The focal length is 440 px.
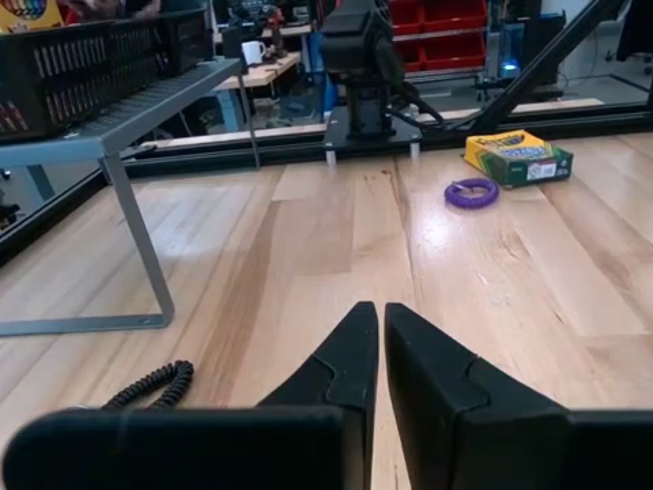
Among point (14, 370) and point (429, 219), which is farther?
point (429, 219)

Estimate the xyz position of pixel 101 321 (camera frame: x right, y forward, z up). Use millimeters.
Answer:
(-165, 328, -57)

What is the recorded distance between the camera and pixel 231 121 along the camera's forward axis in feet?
6.868

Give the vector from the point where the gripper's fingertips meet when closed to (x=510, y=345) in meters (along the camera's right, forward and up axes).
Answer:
(0.096, 0.147, -0.039)

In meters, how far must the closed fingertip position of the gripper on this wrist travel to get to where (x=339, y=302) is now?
0.206

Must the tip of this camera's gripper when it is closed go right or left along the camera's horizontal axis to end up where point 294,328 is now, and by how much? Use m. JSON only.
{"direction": "left", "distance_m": 0.035}

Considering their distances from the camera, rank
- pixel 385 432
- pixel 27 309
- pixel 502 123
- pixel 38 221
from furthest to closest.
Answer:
pixel 502 123, pixel 38 221, pixel 27 309, pixel 385 432

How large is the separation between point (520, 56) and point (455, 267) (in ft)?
12.285

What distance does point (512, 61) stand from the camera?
3.479m

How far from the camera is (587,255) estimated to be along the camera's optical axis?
1.063 feet

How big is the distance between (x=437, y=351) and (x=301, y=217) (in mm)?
373

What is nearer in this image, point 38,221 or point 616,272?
point 616,272

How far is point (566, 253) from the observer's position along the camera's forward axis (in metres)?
0.328

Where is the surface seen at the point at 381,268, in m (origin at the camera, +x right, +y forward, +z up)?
(0.043, 0.344, -0.019)

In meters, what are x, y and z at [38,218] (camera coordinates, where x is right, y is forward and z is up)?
(-0.314, 0.488, 0.029)

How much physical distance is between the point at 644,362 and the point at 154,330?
306 mm

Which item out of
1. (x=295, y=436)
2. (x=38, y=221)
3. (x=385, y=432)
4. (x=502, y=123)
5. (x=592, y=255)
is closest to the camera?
(x=295, y=436)

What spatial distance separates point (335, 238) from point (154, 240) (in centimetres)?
18.4

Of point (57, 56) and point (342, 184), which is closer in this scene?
point (57, 56)

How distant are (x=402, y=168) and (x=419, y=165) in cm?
2.1

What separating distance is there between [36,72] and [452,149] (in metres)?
0.450

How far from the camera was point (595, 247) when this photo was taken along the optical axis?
332mm

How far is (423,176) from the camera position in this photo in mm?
491

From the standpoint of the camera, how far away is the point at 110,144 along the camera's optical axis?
10.11 inches

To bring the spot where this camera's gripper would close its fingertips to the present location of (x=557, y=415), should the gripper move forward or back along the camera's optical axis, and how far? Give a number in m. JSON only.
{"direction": "back", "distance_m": 0.073}

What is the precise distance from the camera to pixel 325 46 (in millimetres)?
509

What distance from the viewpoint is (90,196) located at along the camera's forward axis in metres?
0.571
